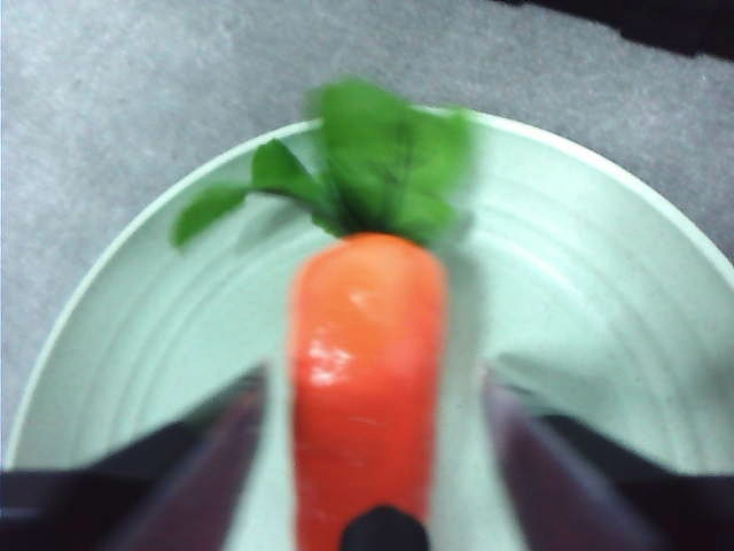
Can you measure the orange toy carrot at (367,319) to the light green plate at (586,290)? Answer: About 0.069 m, straight-line.
